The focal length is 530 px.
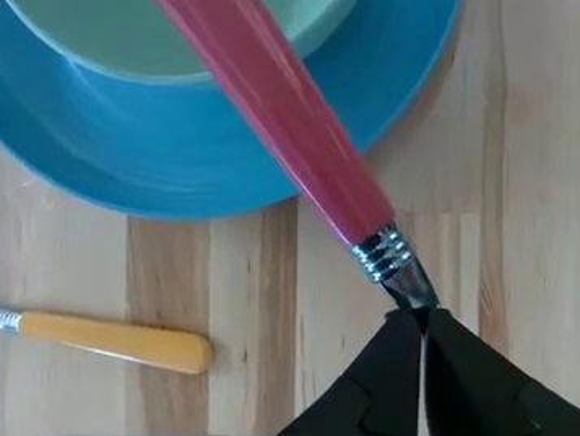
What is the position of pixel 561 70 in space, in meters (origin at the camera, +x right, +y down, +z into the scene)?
(0.126, -0.069, 0.230)

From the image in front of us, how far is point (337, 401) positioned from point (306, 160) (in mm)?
38

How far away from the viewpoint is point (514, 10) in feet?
0.779

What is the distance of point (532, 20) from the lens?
0.235 meters

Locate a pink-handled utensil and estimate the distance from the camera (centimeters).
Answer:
(270, 87), 8.3 centimeters

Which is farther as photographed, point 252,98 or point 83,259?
point 83,259

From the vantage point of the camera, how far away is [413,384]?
0.228 feet

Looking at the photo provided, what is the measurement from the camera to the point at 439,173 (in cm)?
24.3

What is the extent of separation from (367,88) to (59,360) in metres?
0.208

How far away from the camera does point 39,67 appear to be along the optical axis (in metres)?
0.283

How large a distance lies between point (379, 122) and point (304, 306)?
9.6 centimetres

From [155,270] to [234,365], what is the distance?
6.2 cm

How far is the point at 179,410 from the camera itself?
271 mm

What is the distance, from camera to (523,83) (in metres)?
0.235

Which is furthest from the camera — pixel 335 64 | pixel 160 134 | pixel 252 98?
pixel 160 134

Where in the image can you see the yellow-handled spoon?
[51, 331]

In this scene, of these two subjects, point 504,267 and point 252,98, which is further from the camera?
point 504,267

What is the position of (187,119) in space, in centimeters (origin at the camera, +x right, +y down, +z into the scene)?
(-4.7, -4.7, 26.7)

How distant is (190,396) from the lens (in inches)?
10.64
